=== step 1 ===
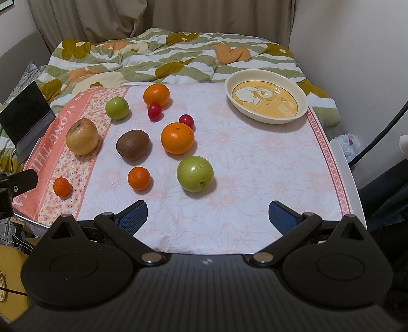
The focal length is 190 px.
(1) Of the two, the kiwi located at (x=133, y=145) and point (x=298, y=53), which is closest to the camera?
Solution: The kiwi located at (x=133, y=145).
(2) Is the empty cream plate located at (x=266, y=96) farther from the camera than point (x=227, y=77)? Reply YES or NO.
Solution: NO.
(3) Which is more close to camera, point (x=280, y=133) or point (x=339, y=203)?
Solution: Point (x=339, y=203).
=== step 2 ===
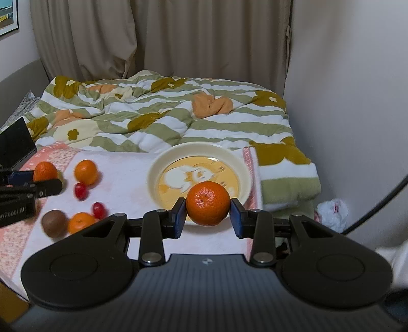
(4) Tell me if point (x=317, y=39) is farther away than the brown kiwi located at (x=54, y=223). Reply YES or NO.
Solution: YES.
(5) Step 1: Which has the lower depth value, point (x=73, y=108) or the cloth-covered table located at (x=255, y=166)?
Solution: The cloth-covered table located at (x=255, y=166).
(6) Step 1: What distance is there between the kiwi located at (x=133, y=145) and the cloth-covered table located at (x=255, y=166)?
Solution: 21.1cm.
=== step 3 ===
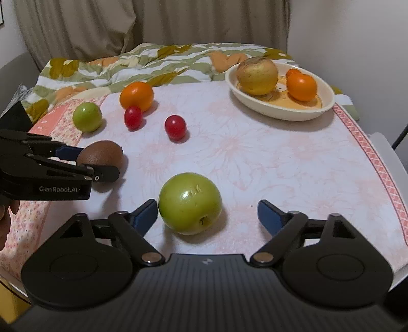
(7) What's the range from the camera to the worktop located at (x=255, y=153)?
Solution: 23.0cm.
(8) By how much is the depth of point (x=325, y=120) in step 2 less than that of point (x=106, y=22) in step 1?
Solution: 26.9cm.
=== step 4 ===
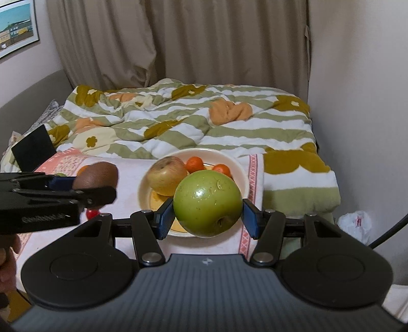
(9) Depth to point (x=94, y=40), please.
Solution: 115.4cm.
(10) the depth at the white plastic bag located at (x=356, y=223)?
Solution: 47.5cm.
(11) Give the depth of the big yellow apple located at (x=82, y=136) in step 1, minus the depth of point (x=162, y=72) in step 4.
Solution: -110.4cm.
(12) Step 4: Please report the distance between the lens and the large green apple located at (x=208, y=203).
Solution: 11.4cm.
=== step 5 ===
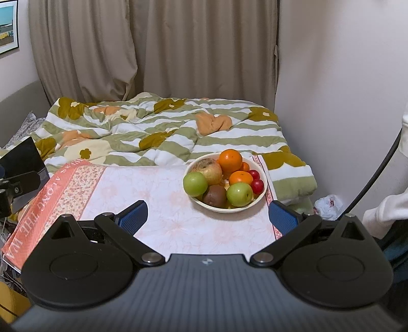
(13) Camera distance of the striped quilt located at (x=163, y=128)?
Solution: 105.8cm.
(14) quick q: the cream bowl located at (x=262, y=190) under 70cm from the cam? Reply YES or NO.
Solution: YES.
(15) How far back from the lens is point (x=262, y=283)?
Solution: 4.4cm.
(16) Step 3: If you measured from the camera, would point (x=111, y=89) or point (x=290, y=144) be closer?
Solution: Point (x=290, y=144).
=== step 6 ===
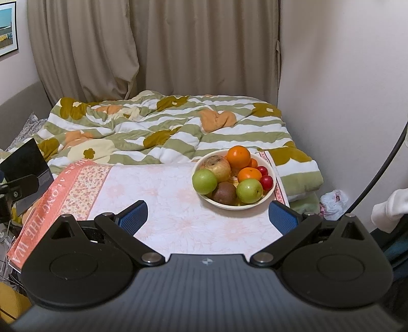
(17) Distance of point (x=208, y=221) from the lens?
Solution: 38.3cm.
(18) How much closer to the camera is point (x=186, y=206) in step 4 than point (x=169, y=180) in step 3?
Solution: 2.3cm.
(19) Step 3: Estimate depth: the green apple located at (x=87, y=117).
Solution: 25.6cm.
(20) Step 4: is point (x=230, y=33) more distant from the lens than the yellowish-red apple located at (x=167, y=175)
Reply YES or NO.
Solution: YES.
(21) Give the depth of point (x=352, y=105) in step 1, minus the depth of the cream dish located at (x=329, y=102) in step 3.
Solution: 42.4cm.
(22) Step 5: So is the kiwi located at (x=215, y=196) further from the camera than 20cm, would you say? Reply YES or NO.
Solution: YES.
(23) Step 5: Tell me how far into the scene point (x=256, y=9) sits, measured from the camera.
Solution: 107.4cm.
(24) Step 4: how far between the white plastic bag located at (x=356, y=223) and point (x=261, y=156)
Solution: 45.7cm.
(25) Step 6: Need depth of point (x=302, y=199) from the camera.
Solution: 65.6cm.
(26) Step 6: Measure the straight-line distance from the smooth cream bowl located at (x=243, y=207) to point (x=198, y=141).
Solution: 60.9cm.
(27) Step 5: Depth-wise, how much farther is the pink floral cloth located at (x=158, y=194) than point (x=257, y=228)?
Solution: 7.8cm.
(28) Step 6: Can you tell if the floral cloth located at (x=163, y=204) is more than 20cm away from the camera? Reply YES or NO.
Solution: YES.
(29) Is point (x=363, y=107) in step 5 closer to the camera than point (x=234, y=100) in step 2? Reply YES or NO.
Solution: YES.
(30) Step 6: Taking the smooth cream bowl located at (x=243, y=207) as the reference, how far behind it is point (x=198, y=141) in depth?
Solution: 57.1cm.
